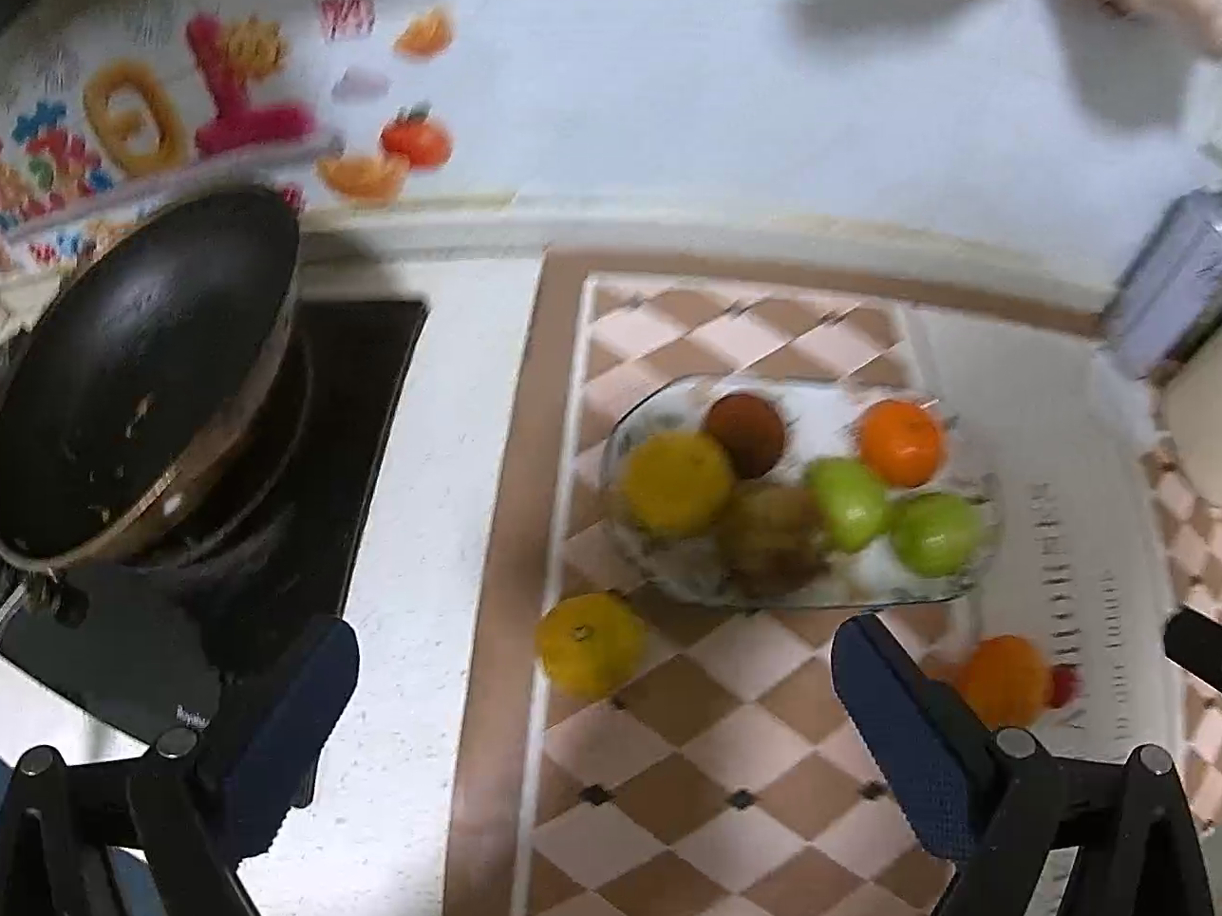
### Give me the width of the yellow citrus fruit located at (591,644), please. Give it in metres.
0.059 m

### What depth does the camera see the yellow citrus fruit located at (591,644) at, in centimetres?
It's roughly 28.2 cm from the lens.

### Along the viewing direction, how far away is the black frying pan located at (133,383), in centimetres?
It's 37.0 cm away.

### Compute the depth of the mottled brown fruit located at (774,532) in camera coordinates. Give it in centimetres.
About 29.5 cm from the camera.

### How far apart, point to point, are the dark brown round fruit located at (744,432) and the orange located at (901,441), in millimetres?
Roughly 107 mm in a straight line.

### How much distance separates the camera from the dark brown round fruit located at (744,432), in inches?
Estimated at 13.5 in.

